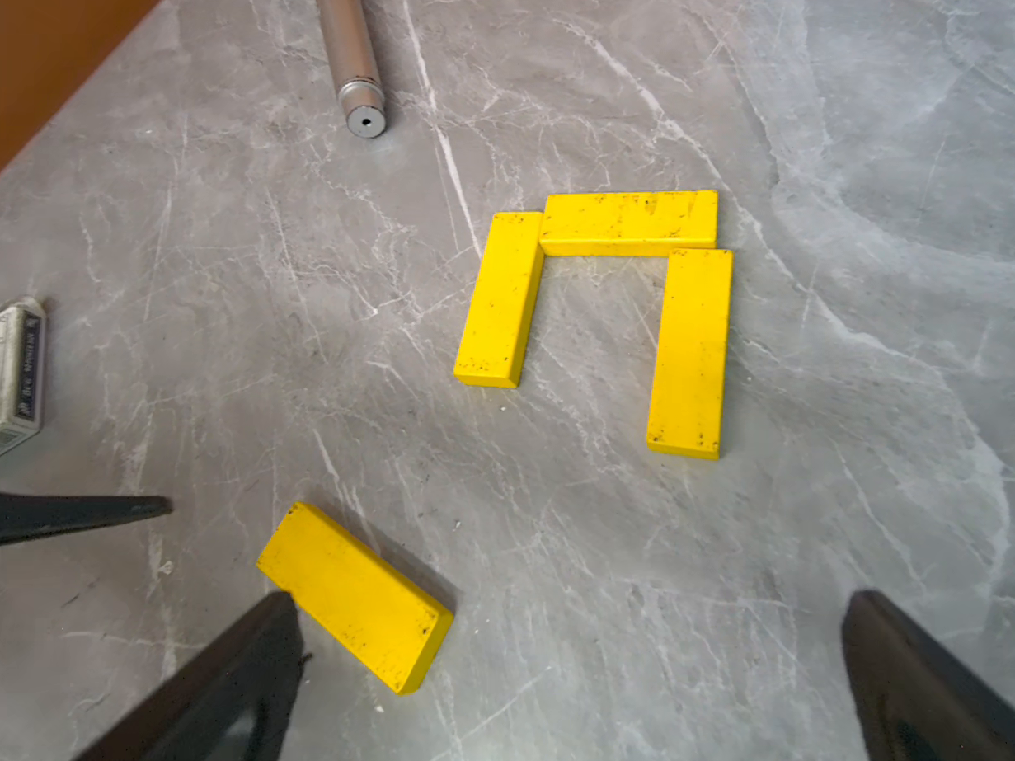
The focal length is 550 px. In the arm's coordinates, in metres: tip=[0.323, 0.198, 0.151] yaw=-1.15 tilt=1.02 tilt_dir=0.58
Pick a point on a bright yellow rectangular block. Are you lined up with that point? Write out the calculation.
Bright yellow rectangular block: at (491, 349)
Going straight down, the gripper lands at: (663, 641)
Error right in the image ≈ -0.072 m
Error up in the image ≈ 0.114 m
Image right, in the arm's axes = (cos(yaw), sin(yaw)) = (cos(-1.15), sin(-1.15)) = (0.408, -0.913)
Image up, in the arm's axes = (-sin(yaw), cos(yaw)) = (0.913, 0.408)
Move = error right * image right + error up * image up = -0.072 * (0.408, -0.913) + 0.114 * (0.913, 0.408) = (0.075, 0.112) m
Target = tip + move = (0.323, 0.198) + (0.075, 0.112) = (0.398, 0.310) m
Length of the move = sqrt(0.075^2 + 0.112^2) = 0.135 m
Lined up (within 0.02 m)? 0.135 >= 0.02, so no
